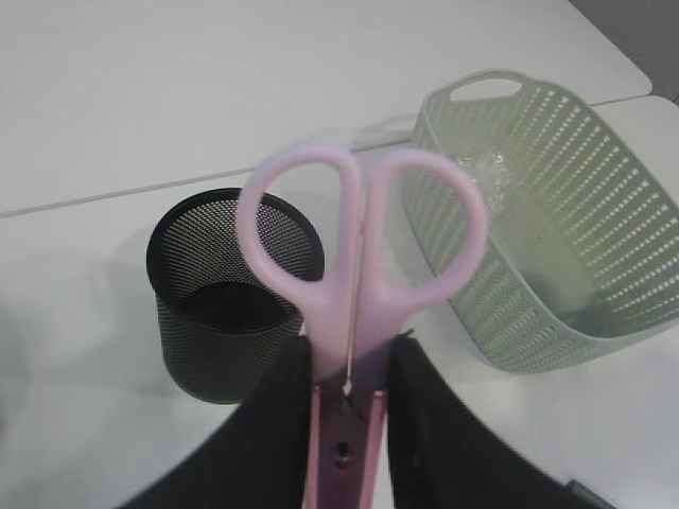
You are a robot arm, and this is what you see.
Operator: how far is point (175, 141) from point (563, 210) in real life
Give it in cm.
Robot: about 32.0 cm
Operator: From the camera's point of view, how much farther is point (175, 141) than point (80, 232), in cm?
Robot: about 6.3 cm
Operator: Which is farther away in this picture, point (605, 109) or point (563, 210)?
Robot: point (605, 109)
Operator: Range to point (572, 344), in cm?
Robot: about 27.9 cm
